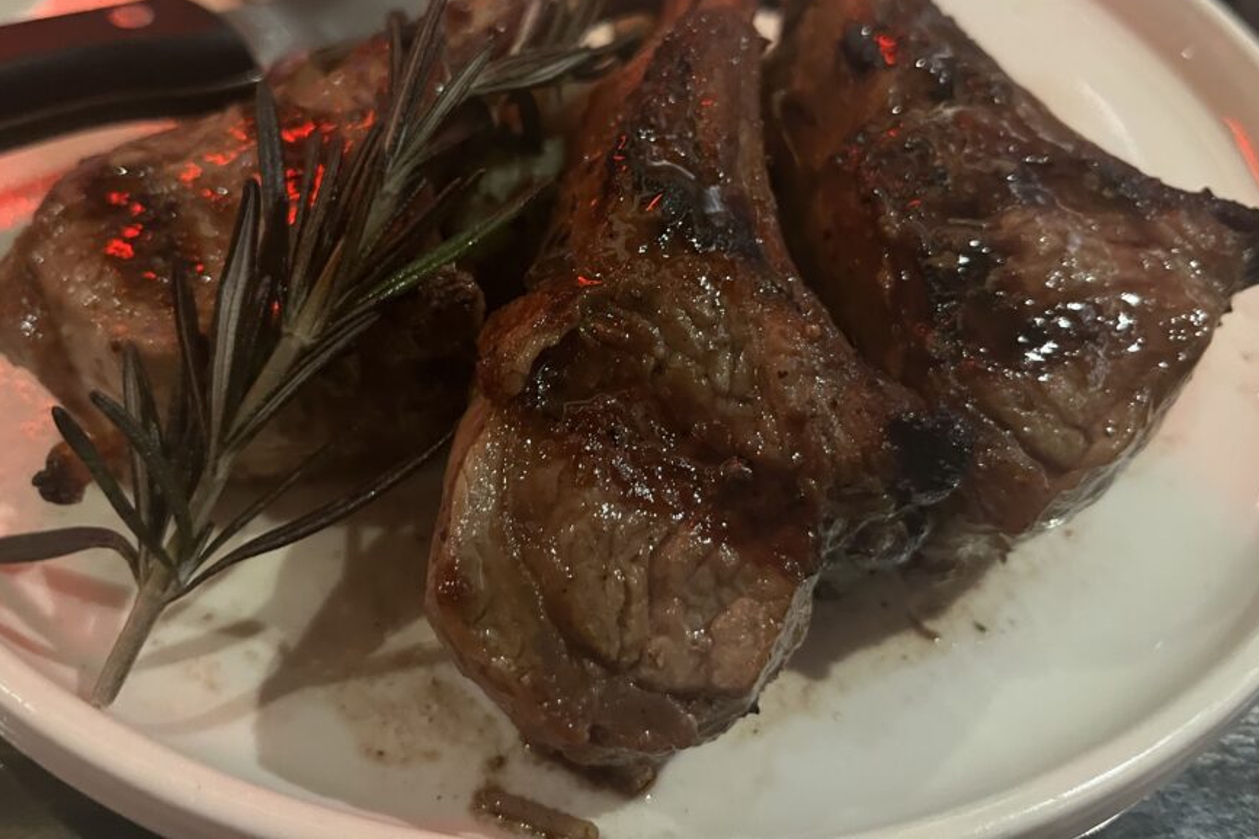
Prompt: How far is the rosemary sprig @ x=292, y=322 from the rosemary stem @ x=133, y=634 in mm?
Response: 50

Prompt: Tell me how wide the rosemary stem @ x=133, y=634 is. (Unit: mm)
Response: 4

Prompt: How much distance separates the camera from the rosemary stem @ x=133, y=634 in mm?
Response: 235

